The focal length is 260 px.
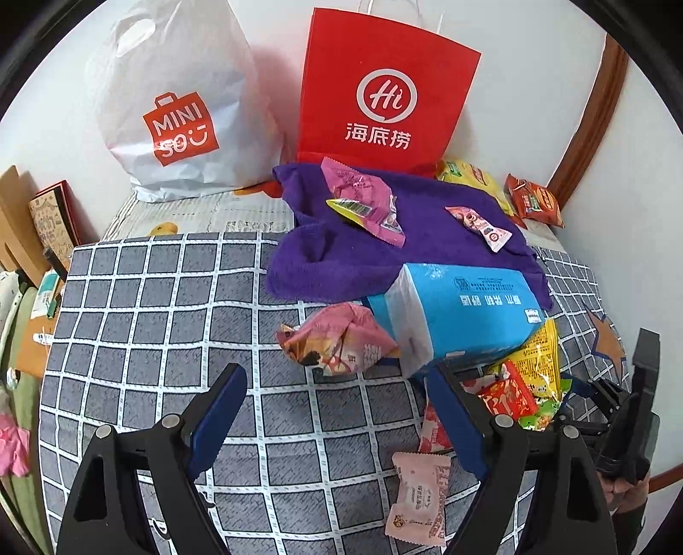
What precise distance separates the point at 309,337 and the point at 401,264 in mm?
165

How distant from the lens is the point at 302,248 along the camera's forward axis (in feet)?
0.780

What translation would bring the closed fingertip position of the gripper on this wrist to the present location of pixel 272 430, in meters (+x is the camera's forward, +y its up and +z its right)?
(0.040, -0.064, -0.047)

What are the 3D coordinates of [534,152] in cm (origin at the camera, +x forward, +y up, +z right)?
(44.1, 36.0, 49.3)

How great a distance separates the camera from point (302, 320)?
9.15 inches

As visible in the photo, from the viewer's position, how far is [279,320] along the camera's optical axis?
0.749ft

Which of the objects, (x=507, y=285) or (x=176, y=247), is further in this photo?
(x=176, y=247)

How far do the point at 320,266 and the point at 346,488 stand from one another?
0.180 meters

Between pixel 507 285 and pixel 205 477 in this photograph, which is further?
pixel 507 285

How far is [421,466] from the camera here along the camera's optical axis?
156mm

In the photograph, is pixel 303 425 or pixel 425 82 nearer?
pixel 303 425

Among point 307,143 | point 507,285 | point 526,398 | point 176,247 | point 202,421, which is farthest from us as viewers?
point 307,143

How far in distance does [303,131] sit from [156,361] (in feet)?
1.090

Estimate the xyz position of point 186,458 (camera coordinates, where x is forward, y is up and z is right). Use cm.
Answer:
(5.5, -4.6, -4.3)

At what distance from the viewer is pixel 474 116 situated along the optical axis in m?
0.386

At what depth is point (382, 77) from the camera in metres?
0.250

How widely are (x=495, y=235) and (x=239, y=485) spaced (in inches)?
15.90

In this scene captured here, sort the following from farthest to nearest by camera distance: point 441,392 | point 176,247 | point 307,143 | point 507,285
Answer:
point 307,143 > point 176,247 > point 507,285 > point 441,392

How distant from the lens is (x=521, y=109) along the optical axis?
35.2cm

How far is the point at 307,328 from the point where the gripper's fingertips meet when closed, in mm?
43

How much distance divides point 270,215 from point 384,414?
262mm

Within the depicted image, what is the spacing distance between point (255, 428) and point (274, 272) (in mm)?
135

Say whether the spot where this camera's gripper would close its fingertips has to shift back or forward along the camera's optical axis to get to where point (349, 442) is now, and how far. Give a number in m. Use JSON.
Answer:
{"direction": "forward", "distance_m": 0.044}

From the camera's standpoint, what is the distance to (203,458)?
0.062 metres

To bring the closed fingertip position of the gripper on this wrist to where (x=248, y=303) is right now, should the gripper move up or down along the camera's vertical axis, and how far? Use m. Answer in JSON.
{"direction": "up", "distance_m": 0.028}

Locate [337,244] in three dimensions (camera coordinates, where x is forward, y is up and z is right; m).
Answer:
(0.290, 0.057, 0.000)

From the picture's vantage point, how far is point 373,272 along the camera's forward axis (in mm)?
230
